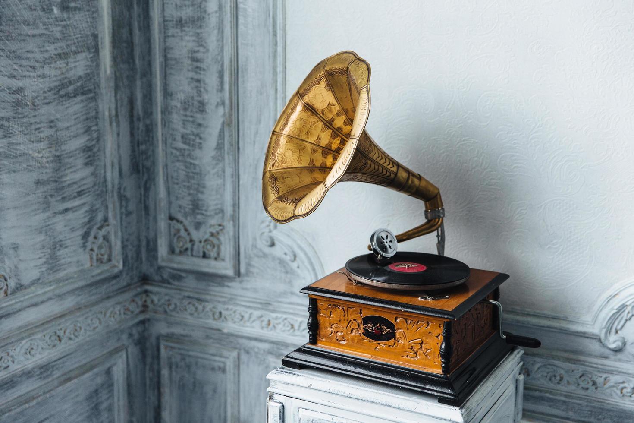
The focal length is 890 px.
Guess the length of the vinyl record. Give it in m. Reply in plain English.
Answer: About 0.25 metres, I think.
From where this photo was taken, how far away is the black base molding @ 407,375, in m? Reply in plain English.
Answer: It's roughly 1.70 metres from the lens.
